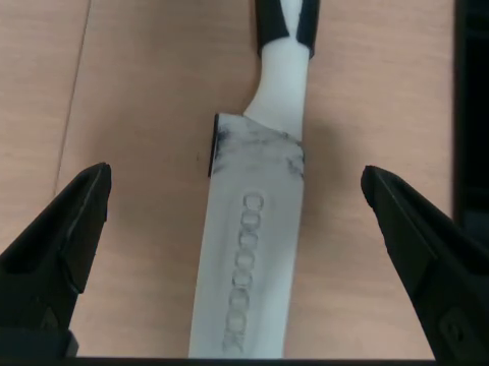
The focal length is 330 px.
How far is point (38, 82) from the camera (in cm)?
18.3
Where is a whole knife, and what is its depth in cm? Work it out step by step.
Location: (251, 234)
Edge pixels: (210, 173), (303, 184)
Size in pixels = sqrt((303 - 210)^2 + (184 - 173)^2) = 94 px
Real size ≈ 4.7 cm
Distance from the camera = focal length * real size / size in pixels = 330 * 4.7 / 94 = 16.5 cm
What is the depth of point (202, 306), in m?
0.158
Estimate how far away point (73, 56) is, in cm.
18.7
